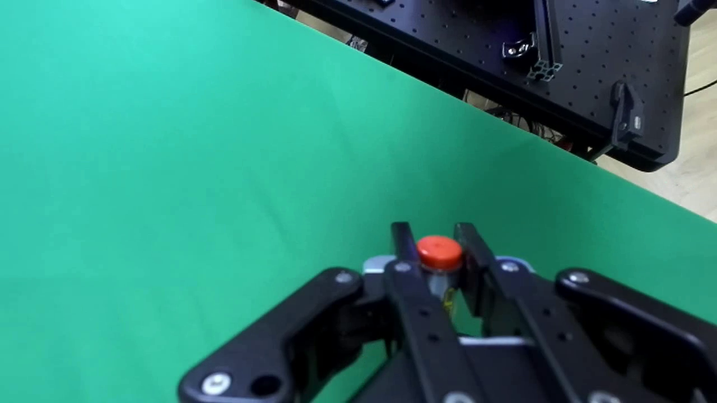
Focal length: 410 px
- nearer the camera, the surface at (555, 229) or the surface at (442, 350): surface at (442, 350)
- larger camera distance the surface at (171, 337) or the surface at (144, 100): surface at (144, 100)
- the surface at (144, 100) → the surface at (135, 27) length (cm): 10
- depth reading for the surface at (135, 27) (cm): 45
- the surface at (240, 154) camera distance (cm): 41
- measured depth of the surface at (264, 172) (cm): 40
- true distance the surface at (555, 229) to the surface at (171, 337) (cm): 38
